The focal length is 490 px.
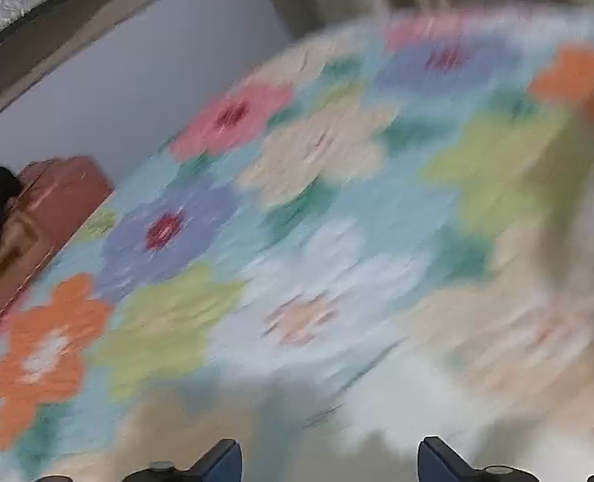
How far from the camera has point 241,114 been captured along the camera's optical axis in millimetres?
582

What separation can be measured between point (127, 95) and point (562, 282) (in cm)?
91.0

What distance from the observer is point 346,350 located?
0.27m

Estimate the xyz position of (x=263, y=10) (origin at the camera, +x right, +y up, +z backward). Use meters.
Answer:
(-0.088, 0.578, -1.134)

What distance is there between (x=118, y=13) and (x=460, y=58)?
28.14 inches

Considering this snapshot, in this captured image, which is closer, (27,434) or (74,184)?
(27,434)

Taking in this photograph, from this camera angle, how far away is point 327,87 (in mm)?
537

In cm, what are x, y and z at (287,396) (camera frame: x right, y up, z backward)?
(-0.5, -8.4, -26.2)

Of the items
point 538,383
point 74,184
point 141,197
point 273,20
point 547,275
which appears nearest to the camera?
point 538,383

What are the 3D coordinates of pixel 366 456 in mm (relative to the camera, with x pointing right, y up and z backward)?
(32, -101, -216)

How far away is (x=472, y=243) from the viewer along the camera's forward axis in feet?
0.96

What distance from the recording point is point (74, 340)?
1.293 ft

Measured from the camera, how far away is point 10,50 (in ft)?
2.42

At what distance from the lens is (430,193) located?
339mm

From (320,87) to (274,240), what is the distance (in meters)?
0.25

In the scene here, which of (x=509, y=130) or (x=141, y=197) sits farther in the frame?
(x=141, y=197)

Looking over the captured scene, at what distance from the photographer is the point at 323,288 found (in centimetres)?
31.3

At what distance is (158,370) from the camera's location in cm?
32.1

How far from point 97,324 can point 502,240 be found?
32.3 cm

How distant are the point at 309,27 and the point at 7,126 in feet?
2.49

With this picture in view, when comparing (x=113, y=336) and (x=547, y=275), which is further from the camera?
(x=113, y=336)

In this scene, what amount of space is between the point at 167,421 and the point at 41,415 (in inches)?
5.53

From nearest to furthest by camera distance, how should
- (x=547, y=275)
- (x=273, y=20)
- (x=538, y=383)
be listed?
(x=538, y=383) < (x=547, y=275) < (x=273, y=20)
